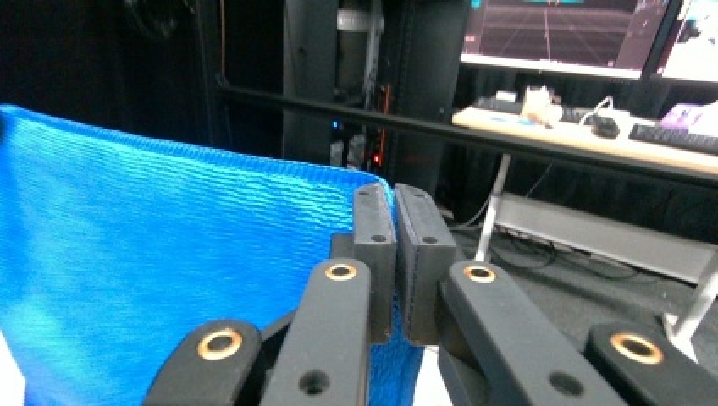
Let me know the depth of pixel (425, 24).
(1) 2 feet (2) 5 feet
2
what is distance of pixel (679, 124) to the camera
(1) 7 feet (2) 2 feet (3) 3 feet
3
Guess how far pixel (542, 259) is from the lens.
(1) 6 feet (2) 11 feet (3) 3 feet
1
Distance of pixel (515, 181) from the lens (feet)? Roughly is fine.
6 feet
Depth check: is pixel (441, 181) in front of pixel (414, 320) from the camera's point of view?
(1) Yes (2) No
2
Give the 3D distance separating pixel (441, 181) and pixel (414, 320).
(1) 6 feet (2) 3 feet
1
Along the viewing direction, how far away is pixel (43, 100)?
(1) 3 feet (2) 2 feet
1
